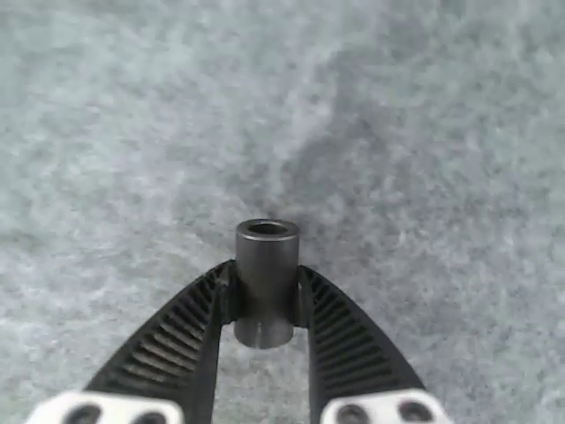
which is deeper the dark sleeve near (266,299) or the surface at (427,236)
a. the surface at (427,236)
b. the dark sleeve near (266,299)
a
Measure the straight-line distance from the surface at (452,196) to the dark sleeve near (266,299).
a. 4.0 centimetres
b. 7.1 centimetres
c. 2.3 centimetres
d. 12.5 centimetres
b
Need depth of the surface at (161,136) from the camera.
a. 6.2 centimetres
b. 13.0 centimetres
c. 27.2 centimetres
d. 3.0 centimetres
b
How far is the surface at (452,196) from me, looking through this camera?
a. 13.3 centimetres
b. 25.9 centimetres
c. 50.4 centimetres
a
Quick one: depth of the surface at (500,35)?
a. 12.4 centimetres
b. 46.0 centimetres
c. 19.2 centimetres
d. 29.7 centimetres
a
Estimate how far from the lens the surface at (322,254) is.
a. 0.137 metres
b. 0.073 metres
a
